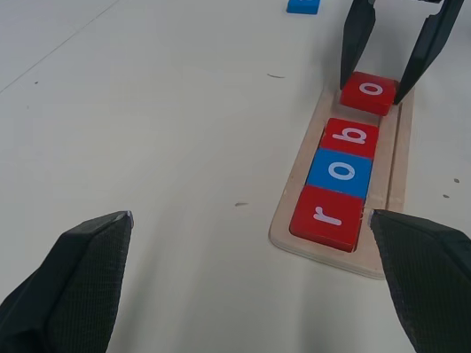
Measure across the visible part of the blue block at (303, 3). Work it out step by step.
Physical span ≈ 3.0 cm
Edges: (288, 3), (319, 4)
Span in pixels = √((319 - 288)² + (4 - 3)²) = 31 px
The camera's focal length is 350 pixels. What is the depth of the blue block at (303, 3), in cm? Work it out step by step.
Distance from the camera = focal length · physical span / span in pixels = 350 · 3.0 / 31 = 33.9 cm
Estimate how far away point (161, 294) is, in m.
0.16
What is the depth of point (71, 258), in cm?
7.0
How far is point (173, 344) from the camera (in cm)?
14.5
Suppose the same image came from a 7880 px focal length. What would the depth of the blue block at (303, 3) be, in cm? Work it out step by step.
Distance from the camera = focal length · physical span / span in pixels = 7880 · 3.0 / 31 = 762.6 cm
